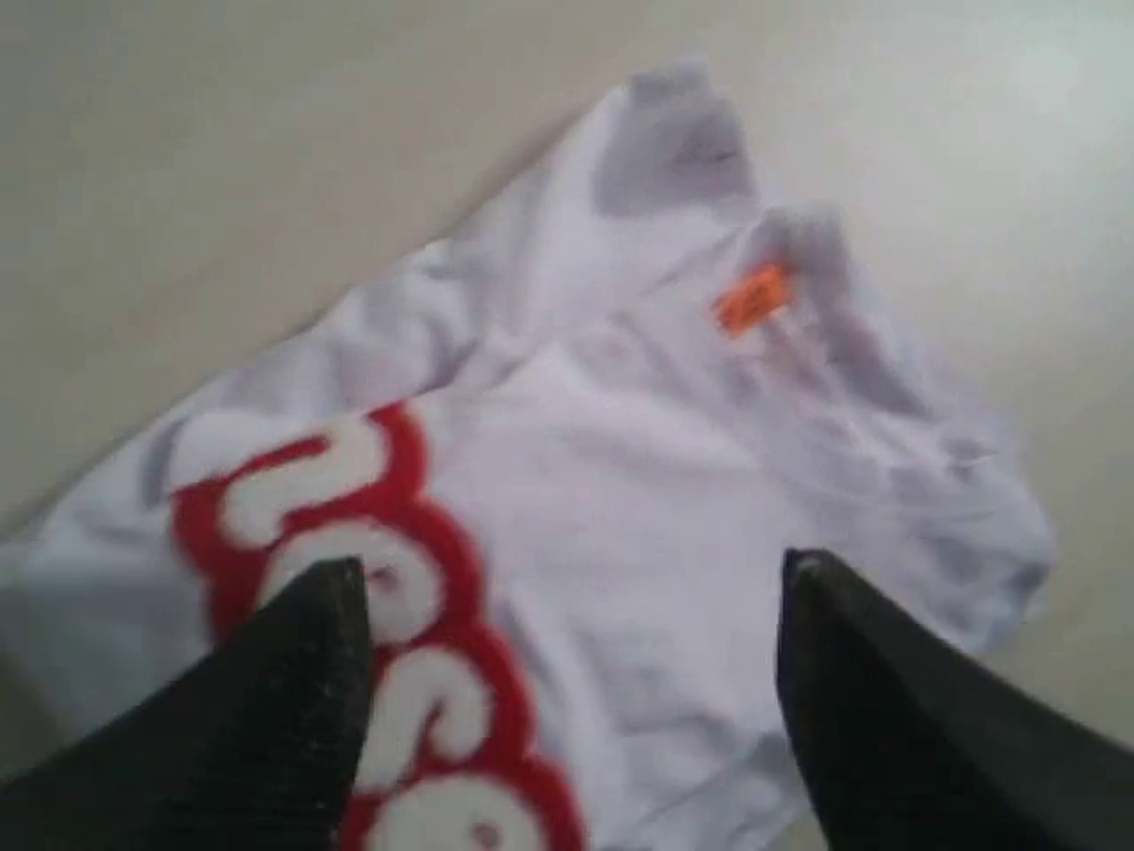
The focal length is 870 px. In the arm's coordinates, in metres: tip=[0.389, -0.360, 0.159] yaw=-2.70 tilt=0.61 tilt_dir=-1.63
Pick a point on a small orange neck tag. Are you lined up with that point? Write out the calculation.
Small orange neck tag: pixel (762, 291)
Going straight down, the gripper lands at: (394, 568)
Offset right in the image ≈ 0.138 m
Offset up in the image ≈ 0.105 m
Image right, in the arm's axes = (cos(yaw), sin(yaw)) = (cos(-2.70), sin(-2.70)) = (-0.904, -0.427)
Image up, in the arm's axes = (-sin(yaw), cos(yaw)) = (0.427, -0.904)
Move = offset right × image right + offset up × image up = 0.138 × (-0.904, -0.427) + 0.105 × (0.427, -0.904) = (-0.080, -0.154) m
Target = tip + move = (0.389, -0.360) + (-0.080, -0.154) = (0.309, -0.514) m
Length of the move = √((-0.080)² + (-0.154)²) = 0.174 m
Lined up (within 0.02 m)? 0.174 ≥ 0.02, so no
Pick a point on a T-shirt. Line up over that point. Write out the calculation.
T-shirt: pixel (573, 530)
Going straight down, the gripper lands at: (394, 568)
Offset right in the image ≈ 0.052 m
Offset up in the image ≈ 0.012 m
Image right, in the arm's axes = (cos(yaw), sin(yaw)) = (cos(-2.70), sin(-2.70)) = (-0.904, -0.427)
Image up, in the arm's axes = (-sin(yaw), cos(yaw)) = (0.427, -0.904)
Move = offset right × image right + offset up × image up = 0.052 × (-0.904, -0.427) + 0.012 × (0.427, -0.904) = (-0.042, -0.033) m
Target = tip + move = (0.389, -0.360) + (-0.042, -0.033) = (0.347, -0.393) m
Length of the move = √((-0.042)² + (-0.033)²) = 0.053 m
Lined up to begin with (within 0.02 m)? 0.053 ≥ 0.02, so no
